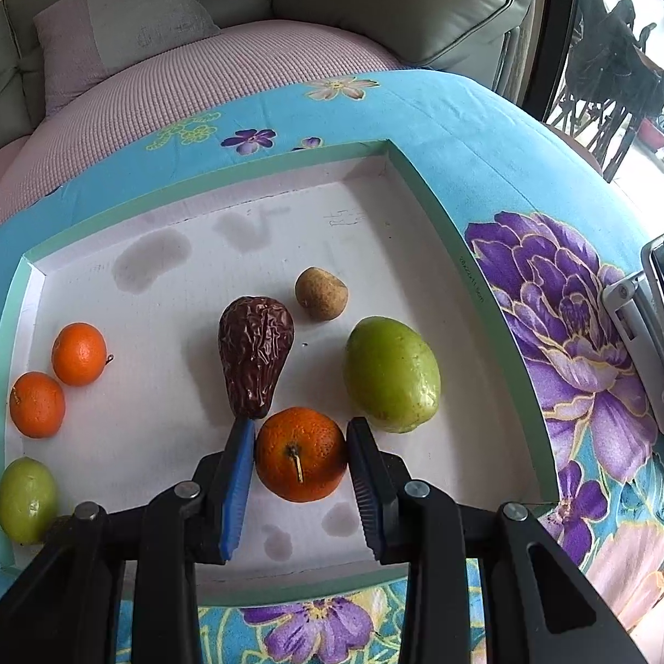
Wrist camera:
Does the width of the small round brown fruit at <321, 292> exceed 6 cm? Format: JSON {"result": false}
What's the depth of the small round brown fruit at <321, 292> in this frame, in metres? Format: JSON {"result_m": 0.154}
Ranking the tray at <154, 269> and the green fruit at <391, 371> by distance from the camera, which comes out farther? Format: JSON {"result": "tray"}
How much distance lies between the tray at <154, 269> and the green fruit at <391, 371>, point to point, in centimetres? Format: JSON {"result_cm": 16.1}
